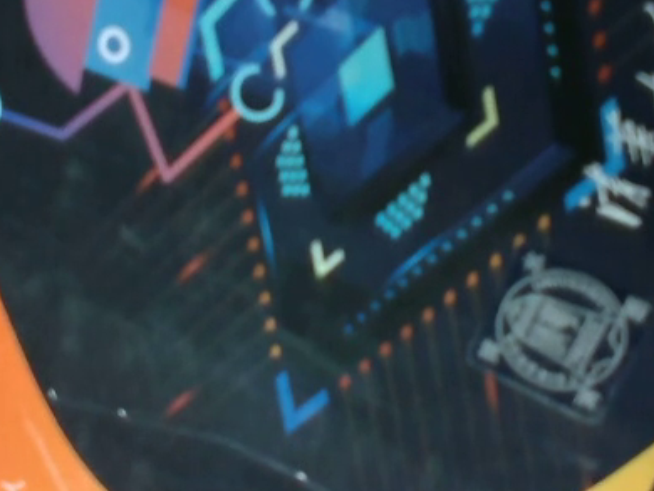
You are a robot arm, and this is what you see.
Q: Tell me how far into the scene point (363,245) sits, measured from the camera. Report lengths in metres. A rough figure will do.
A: 0.11 m or so.
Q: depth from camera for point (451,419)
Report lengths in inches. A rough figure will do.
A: 4 in from the camera.
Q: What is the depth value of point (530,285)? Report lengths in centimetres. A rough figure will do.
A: 11 cm.
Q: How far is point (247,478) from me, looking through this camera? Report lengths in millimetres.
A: Approximately 118 mm.
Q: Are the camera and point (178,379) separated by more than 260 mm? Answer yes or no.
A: no
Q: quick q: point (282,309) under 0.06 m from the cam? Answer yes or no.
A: no
